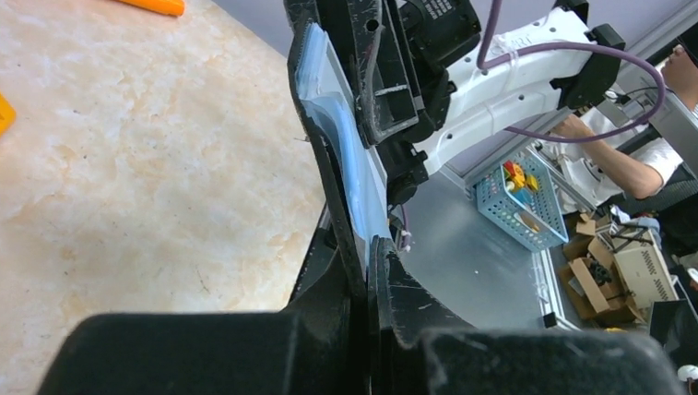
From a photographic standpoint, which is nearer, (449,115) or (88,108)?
(449,115)

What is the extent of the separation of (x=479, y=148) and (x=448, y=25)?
59.0cm

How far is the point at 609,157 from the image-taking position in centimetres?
113.0

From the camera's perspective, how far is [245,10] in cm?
75.8

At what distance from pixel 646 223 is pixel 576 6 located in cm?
310.0

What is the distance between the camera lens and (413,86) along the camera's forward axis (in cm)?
27.1

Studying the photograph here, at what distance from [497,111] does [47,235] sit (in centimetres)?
48.8

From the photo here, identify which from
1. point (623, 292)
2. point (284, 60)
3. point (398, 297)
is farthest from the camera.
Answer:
point (623, 292)

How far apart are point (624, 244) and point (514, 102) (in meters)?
2.983

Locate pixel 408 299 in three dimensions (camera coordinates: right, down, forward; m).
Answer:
(0.014, 0.024, 0.094)

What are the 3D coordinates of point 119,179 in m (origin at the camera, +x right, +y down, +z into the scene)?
(-0.241, -0.019, 0.429)

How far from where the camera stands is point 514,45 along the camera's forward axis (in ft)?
1.338

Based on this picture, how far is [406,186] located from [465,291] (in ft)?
0.889

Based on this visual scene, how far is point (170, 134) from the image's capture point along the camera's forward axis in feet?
1.642

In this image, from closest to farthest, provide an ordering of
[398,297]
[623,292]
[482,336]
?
[482,336], [398,297], [623,292]

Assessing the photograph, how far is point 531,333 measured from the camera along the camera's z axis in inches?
1.33

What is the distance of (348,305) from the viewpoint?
0.098m

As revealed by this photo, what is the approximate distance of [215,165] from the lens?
514 millimetres

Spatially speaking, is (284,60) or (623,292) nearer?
(284,60)

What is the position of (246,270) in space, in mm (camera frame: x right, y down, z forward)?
(-116, 83, 458)

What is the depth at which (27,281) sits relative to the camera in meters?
0.334

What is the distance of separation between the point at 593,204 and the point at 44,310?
1.509m

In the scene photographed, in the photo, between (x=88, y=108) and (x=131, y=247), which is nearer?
(x=131, y=247)
